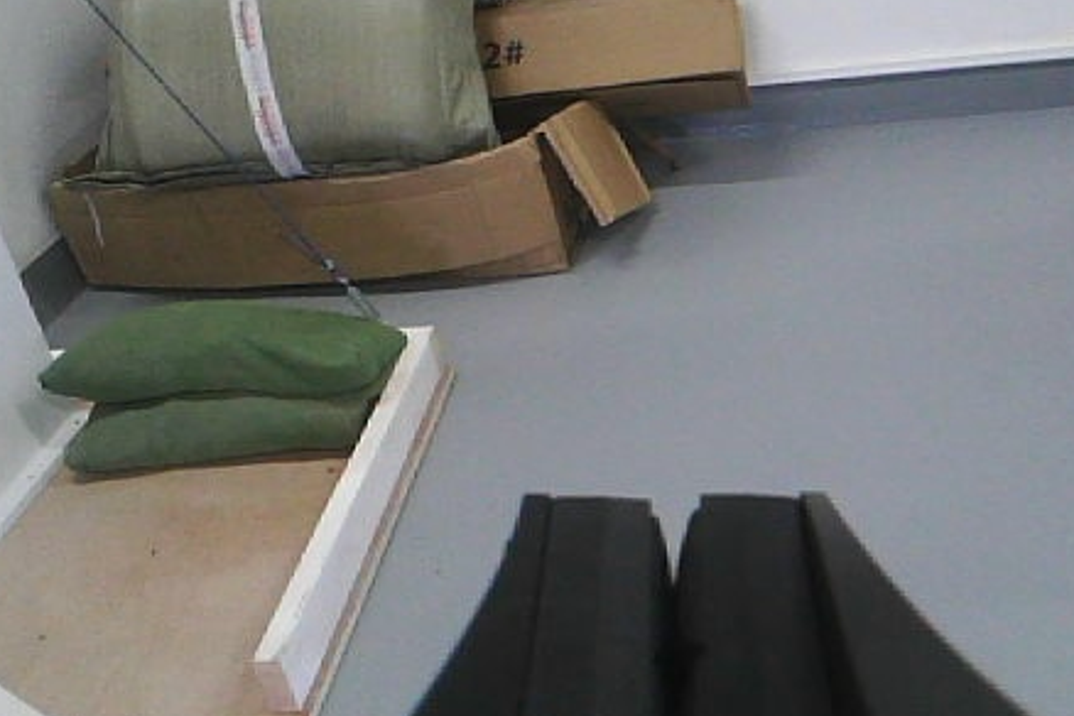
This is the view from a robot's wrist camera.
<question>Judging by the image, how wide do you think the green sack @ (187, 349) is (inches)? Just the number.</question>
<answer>5.1</answer>
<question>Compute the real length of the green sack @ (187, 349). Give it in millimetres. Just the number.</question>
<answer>466</answer>
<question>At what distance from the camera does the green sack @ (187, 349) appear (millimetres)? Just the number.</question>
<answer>1648</answer>
